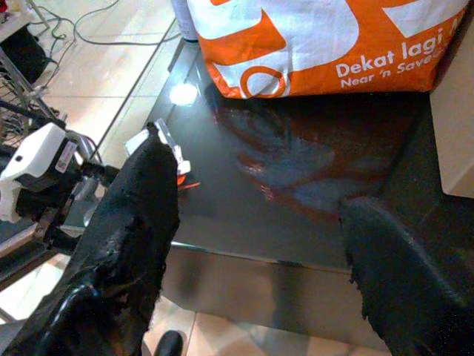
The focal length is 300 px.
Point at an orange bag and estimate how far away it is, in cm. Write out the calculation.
Position in the image: (269, 48)
Endpoints: (201, 49), (445, 49)
Size in pixels = 445 − 201 = 244 px
Actual size ≈ 26.7 cm
Depth = focal length × actual size ÷ size in pixels = 300 × 26.7 ÷ 244 = 32.8 cm
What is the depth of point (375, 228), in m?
0.08
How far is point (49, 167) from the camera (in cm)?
21.6
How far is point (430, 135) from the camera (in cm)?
32.1
